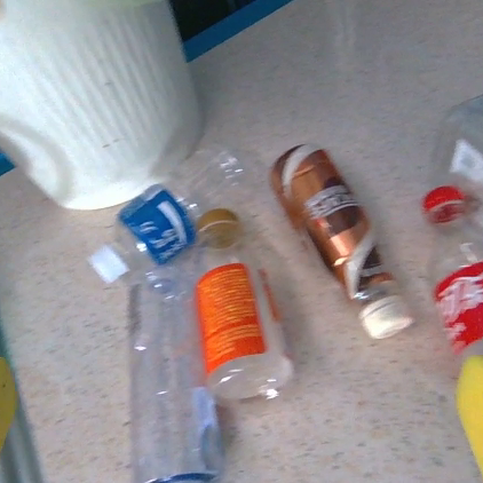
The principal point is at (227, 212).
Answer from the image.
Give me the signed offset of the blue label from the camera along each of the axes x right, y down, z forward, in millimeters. (-14, 137, 296)
